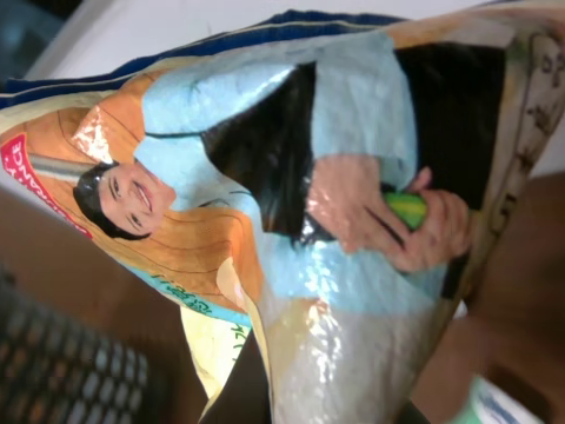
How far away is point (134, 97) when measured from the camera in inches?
2.85

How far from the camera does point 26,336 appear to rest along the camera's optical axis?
16.75 inches

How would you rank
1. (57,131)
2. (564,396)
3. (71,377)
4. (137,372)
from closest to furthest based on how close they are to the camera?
(57,131) < (564,396) < (71,377) < (137,372)

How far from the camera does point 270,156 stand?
0.063m

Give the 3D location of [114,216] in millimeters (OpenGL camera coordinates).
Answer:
(-38, -1, -87)

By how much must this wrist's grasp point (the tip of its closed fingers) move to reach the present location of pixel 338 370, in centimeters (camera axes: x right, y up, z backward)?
(0.5, 1.1, 3.8)

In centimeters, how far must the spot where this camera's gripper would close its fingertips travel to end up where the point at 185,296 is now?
3.3

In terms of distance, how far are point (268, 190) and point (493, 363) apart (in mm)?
331

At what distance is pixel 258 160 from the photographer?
6.5 centimetres

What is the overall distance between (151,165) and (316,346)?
4.7cm

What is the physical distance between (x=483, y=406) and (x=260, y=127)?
30.2 cm

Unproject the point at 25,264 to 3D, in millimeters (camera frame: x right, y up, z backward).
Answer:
(-555, -113, -839)

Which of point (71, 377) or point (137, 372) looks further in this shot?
point (137, 372)

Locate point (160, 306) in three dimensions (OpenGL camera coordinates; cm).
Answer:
(-22.5, -17.5, -71.5)

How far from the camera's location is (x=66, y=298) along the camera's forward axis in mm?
884

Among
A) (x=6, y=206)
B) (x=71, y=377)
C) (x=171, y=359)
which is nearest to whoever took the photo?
(x=71, y=377)

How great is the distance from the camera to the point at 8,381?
0.409 m

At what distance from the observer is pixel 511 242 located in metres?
0.357

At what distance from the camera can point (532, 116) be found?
0.061 metres

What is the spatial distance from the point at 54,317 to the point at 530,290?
1.681 feet

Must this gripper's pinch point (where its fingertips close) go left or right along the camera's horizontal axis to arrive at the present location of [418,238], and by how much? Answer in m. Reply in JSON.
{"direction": "right", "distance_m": 0.018}

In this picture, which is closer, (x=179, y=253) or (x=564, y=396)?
(x=179, y=253)

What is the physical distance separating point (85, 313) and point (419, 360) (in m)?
0.996

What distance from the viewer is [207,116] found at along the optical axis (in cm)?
6.6

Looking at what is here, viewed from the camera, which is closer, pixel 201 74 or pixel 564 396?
pixel 201 74

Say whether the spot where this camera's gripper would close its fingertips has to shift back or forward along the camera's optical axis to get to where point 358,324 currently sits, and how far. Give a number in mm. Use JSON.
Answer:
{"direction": "back", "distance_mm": 38}

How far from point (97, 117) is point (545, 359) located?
349 millimetres
